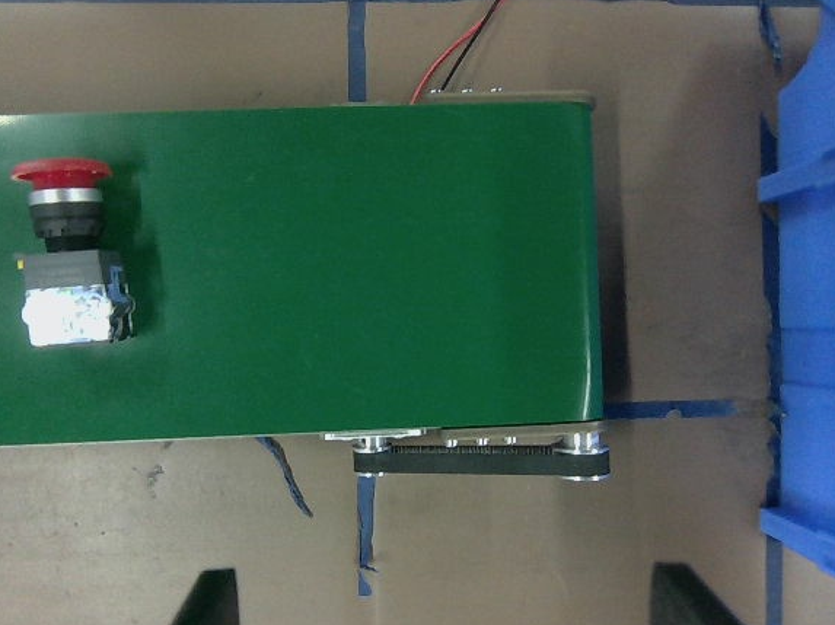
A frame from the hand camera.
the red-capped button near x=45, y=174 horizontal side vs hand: left
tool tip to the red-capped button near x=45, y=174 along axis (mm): 140
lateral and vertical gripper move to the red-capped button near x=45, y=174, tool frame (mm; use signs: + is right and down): (-159, -113)
